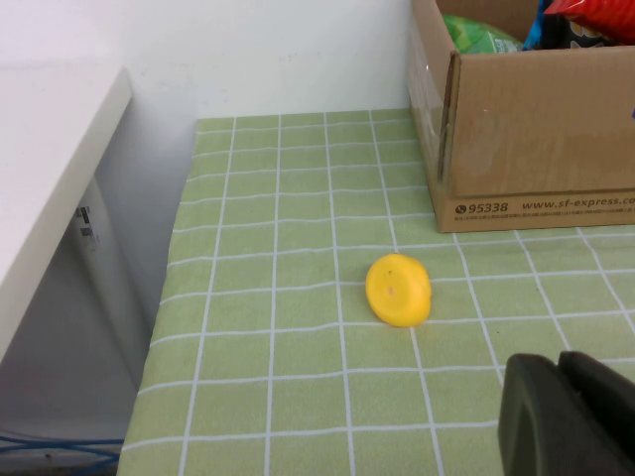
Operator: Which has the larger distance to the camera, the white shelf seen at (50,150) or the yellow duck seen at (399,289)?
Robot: the white shelf
